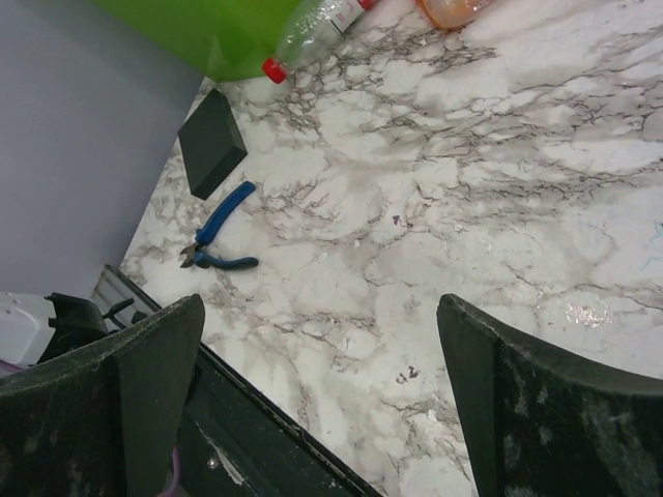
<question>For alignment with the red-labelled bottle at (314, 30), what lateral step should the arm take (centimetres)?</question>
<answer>1.6 cm to the left</answer>
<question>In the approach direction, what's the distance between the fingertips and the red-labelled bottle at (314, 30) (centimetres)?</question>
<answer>43.2 cm</answer>
